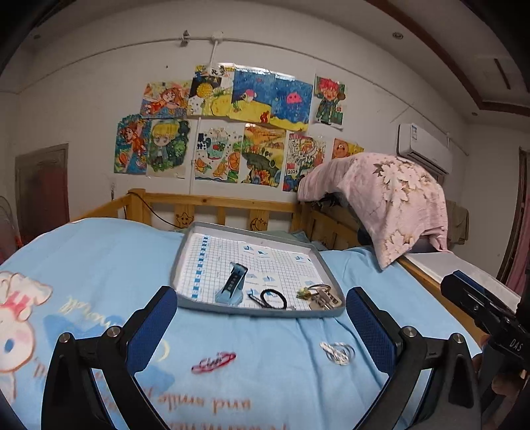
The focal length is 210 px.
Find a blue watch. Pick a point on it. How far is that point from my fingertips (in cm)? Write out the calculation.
Where the fingertips would meet: at (261, 283), depth ≈ 13.1 cm
Blue watch: at (233, 284), depth ≈ 32.8 cm
Ahead = object depth − fingertip depth = 32.8 − 13.1 = 19.7 cm
Right of the fingertips ≈ -4.6 cm
Down from the fingertips ≈ 5.5 cm
Straight-line distance = √(ahead² + right² + down²) = √(19.7² + (-4.6)² + 5.5²) = 21.0 cm
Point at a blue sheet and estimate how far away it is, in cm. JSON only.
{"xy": [99, 264], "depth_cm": 28.1}
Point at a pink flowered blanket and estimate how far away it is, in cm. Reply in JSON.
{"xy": [391, 198], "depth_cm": 54.2}
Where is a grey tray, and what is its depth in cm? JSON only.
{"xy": [255, 312], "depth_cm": 33.2}
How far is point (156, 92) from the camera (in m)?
0.886
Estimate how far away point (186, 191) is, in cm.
113.4
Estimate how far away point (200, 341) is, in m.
0.269
